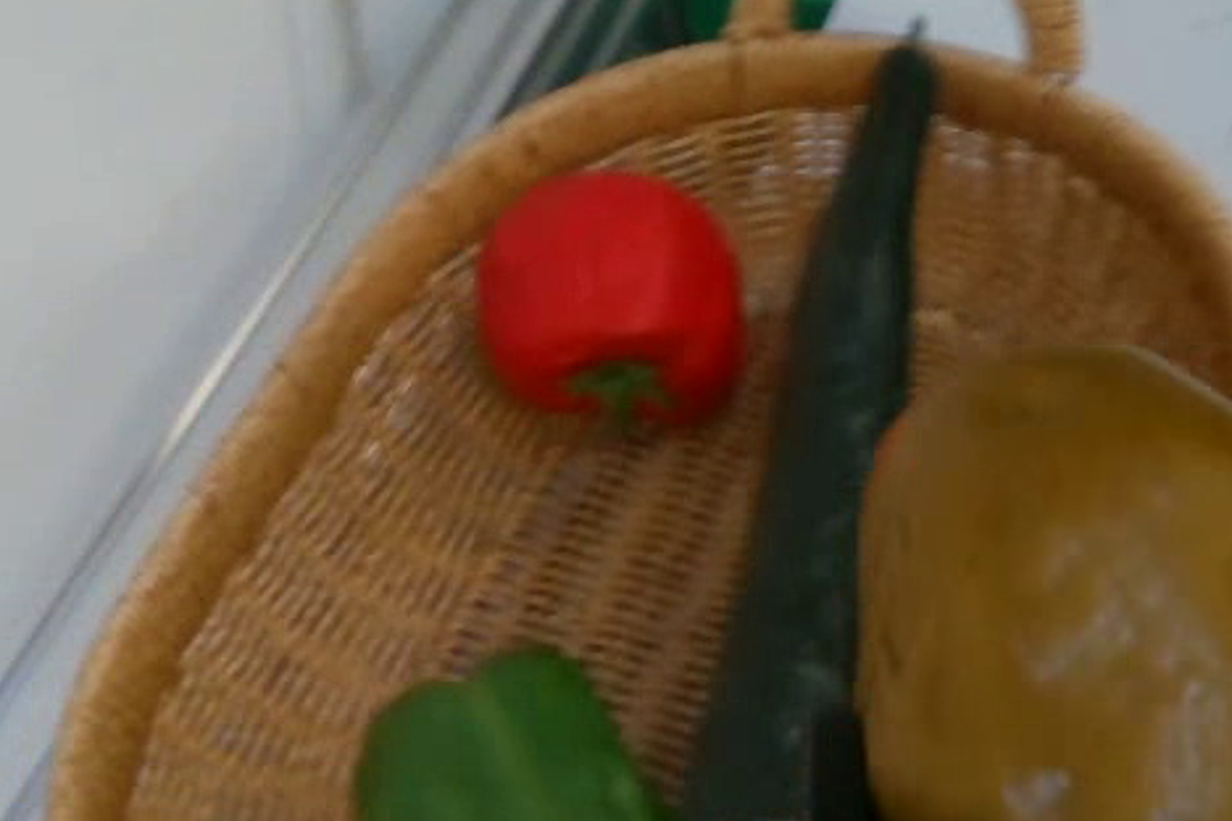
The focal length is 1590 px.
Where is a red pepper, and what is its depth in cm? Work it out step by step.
Pixel: (614, 296)
Endpoints: (477, 298), (743, 298)
Apparent span = 743 - 477 = 266 px
Physical span ≈ 7.6 cm
Distance from the camera = focal length * physical span / apparent span = 1590 * 7.6 / 266 = 45.4 cm
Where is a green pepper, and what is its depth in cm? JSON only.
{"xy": [498, 809], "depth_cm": 35.9}
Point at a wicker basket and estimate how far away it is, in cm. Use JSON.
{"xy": [235, 590], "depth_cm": 42.3}
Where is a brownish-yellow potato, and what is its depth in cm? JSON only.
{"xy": [1114, 685], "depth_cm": 14.5}
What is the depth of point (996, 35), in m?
0.62
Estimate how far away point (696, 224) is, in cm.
45.8
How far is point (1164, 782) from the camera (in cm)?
14.3
